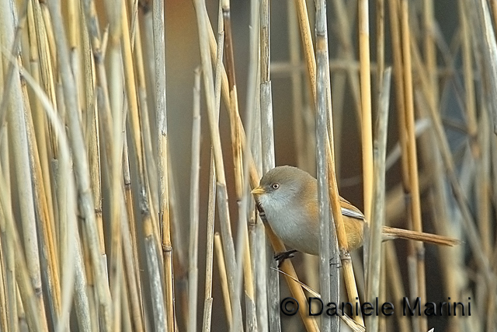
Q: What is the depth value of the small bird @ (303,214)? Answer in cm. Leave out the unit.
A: 64.2
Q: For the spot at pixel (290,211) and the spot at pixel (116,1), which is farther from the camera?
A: spot at pixel (290,211)
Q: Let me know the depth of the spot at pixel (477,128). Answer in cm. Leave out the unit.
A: 64.8
